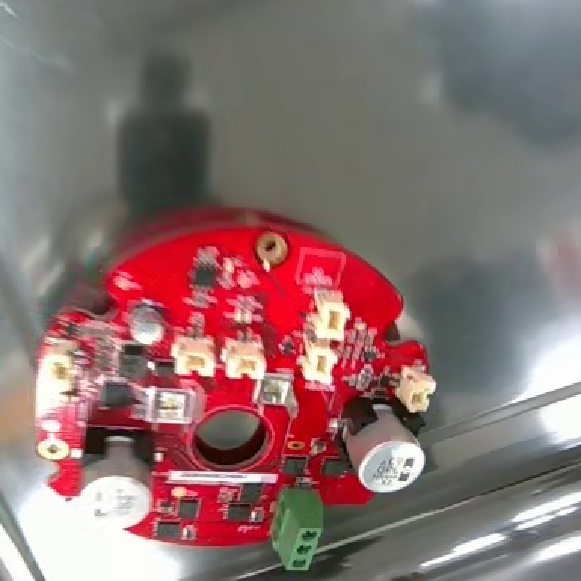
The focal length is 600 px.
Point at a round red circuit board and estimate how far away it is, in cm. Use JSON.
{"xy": [215, 299], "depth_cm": 12.5}
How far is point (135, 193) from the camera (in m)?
0.132
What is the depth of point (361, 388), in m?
0.140
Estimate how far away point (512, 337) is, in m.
0.154
